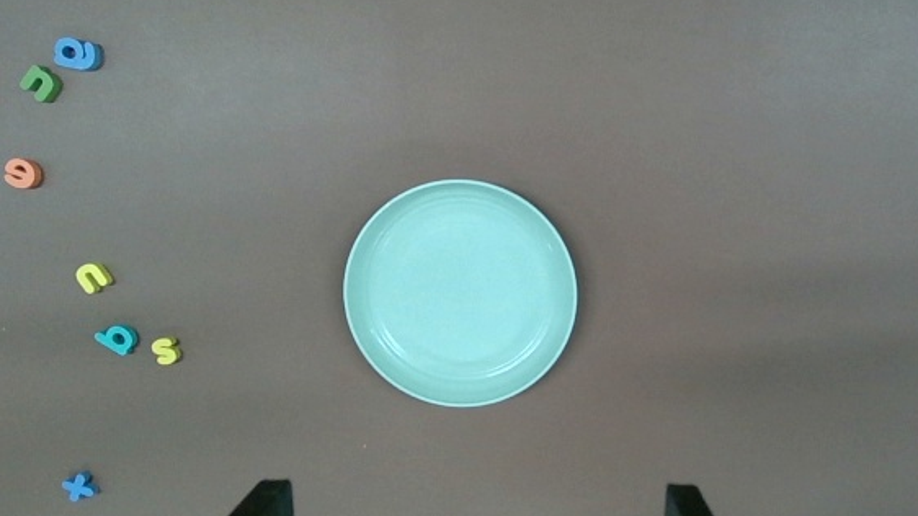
**I'd like to know the width of the blue plate at pixel <459, 273>. I need it in meters.**
0.197

**Tell me the distance from the viewpoint to the blue plate at pixel <459, 273>. I need it in meters.**
0.553

